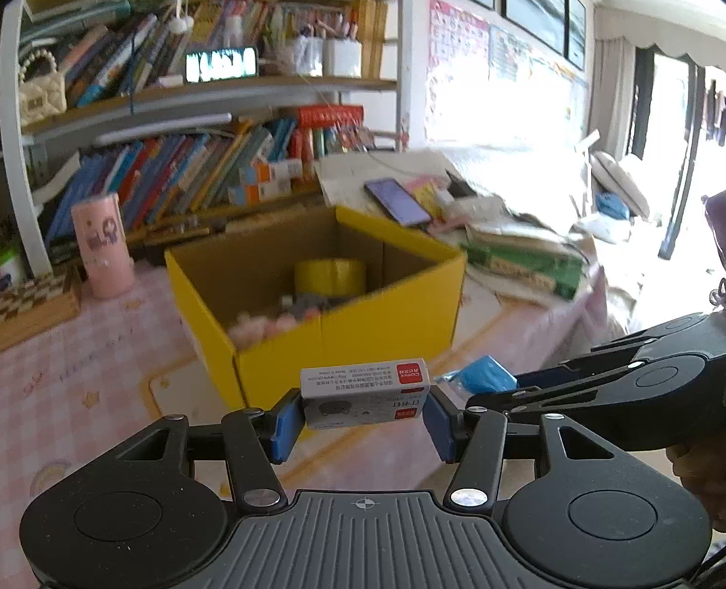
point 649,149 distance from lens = 259.2cm.
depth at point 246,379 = 21.3cm.
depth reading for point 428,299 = 31.3cm.
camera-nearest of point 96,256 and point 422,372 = Point 422,372.
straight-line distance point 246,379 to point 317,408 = 9.9cm.
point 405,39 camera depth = 77.8cm.
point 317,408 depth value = 13.3cm.
